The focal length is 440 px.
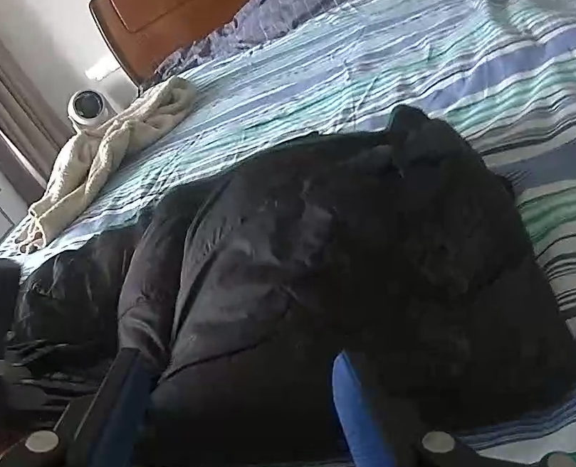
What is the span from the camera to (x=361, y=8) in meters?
1.104

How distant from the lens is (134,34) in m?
1.852

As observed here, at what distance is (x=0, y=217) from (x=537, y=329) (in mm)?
2481

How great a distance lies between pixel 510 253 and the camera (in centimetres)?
21.0

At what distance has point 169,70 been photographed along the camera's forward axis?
1.842 m

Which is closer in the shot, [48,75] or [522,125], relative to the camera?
[522,125]

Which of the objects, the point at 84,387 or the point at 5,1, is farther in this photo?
the point at 5,1

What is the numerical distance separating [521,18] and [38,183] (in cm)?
238.7

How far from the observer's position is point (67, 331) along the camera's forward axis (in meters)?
0.377

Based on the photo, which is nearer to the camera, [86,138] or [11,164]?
[86,138]

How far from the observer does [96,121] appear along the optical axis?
2.106 meters

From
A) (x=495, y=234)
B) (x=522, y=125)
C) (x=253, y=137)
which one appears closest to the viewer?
(x=495, y=234)

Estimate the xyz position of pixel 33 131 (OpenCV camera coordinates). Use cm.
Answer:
(-143.2, -59.0, 213.8)

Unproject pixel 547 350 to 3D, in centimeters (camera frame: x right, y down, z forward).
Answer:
(11.2, 4.9, 15.8)

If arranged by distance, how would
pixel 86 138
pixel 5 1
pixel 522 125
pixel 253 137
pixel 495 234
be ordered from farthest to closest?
pixel 5 1
pixel 86 138
pixel 253 137
pixel 522 125
pixel 495 234

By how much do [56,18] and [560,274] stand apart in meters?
2.509

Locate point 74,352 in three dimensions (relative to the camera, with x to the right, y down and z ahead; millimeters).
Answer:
(-168, 95, 310)

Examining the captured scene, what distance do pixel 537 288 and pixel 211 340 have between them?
0.560ft

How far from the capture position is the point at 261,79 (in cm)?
101.0

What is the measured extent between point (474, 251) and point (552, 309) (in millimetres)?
58

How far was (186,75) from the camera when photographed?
146.1cm

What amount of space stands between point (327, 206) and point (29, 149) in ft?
7.847

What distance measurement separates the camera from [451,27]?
0.677 meters
